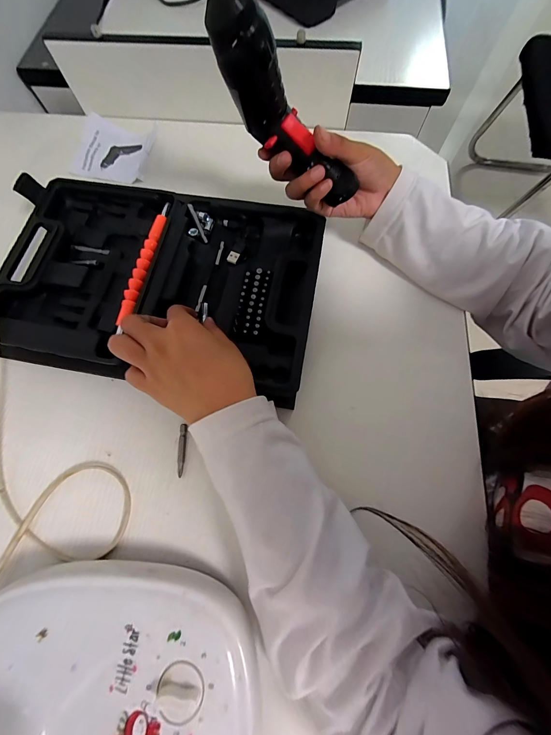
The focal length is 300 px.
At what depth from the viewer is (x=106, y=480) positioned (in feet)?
0.941

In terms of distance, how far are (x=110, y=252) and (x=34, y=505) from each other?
0.267 meters

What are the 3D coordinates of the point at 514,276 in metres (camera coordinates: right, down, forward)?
(0.241, -0.097, 0.301)

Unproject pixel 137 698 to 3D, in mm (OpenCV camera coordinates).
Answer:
(-91, 212, 219)

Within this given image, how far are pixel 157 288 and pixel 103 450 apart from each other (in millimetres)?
171

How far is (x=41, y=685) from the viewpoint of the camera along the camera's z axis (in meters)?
0.220

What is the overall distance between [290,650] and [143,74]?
612 mm

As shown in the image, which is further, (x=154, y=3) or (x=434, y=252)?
(x=154, y=3)

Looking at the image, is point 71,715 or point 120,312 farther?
point 120,312

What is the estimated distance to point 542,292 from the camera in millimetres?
294

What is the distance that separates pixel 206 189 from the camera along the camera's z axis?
1.288 ft

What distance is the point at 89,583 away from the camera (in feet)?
0.785

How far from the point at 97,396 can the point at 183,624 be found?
0.695 ft

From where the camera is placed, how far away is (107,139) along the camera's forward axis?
15.61 inches

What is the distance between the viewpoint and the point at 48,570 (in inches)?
9.80

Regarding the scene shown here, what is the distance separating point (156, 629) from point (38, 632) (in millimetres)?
83

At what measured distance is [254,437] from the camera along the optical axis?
8.21 inches

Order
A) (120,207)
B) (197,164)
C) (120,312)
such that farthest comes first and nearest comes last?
(197,164)
(120,207)
(120,312)

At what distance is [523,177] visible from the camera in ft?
3.959

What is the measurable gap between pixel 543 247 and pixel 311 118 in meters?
0.335

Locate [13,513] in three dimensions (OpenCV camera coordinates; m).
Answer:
(-0.240, 0.129, 0.286)

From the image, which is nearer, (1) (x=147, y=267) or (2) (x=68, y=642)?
(2) (x=68, y=642)

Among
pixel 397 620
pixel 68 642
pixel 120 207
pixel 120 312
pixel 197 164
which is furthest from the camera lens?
pixel 197 164
